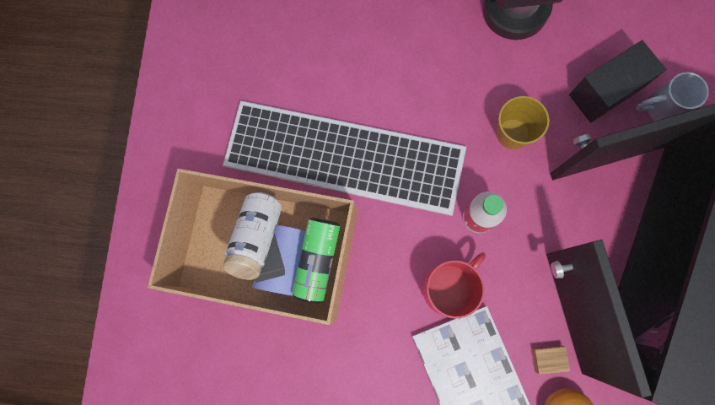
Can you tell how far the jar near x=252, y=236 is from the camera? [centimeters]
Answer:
82.7 cm
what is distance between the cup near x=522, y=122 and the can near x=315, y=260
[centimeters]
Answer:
46.3 cm
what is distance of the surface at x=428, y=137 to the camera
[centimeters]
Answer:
101.3 cm
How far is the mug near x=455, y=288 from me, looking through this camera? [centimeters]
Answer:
96.0 cm
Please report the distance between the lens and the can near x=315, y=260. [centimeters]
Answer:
86.3 cm
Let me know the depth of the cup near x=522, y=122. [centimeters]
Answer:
100.4 cm
